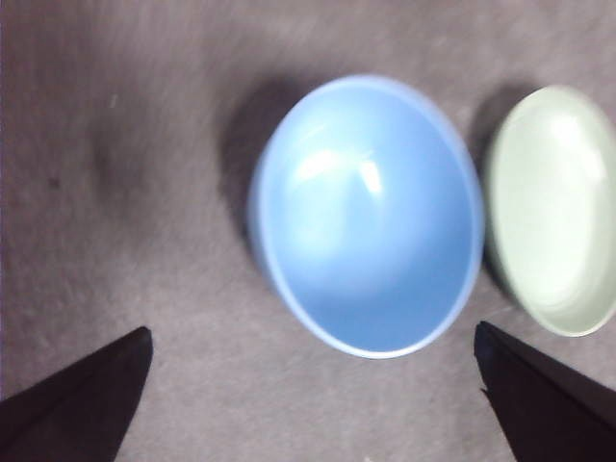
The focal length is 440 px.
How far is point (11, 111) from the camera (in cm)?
18.7
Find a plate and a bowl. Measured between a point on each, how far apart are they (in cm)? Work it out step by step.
Plate: pixel (553, 206), depth ~ 37.8 cm
Bowl: pixel (371, 217), depth ~ 26.9 cm
Gap across the image ~ 17.1 cm
Depth gap = 37.8 - 26.9 = 10.9 cm
Straight-line distance = sqrt(gap across the image**2 + depth gap**2) = sqrt(17.1**2 + 10.9**2) = 20.3 cm
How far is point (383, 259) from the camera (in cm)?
26.5
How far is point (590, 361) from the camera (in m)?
0.40
